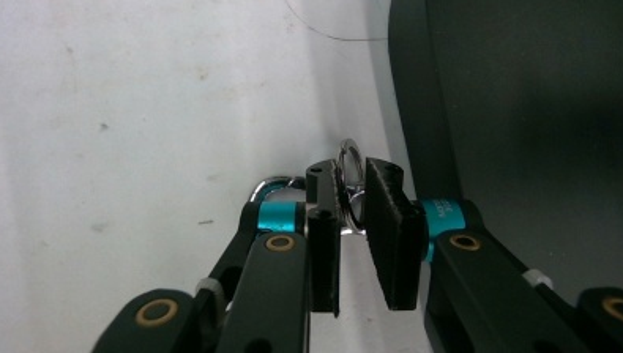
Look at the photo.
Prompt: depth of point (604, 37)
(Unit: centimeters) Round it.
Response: The depth is 15cm.

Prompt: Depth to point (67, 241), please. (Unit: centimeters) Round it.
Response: I'd estimate 11cm.

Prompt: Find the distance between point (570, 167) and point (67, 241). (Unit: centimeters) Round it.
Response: I get 19cm.

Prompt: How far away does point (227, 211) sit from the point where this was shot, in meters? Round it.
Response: About 0.12m.

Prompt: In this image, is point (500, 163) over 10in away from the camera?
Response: No.

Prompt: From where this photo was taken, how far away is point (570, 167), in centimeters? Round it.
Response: 14cm or so.

